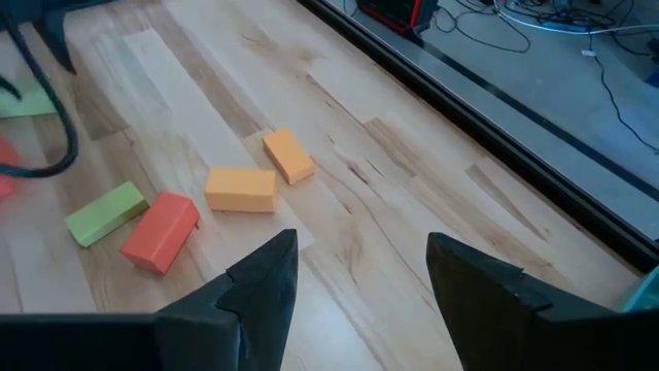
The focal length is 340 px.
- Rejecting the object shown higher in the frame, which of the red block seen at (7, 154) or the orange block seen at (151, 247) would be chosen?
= the orange block
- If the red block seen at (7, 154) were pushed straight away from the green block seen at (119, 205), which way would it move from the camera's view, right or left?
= left
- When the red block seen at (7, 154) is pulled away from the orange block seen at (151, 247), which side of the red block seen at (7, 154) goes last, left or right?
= right
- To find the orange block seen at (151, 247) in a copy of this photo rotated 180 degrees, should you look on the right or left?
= right
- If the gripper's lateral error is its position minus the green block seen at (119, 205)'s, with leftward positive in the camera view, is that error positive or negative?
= negative
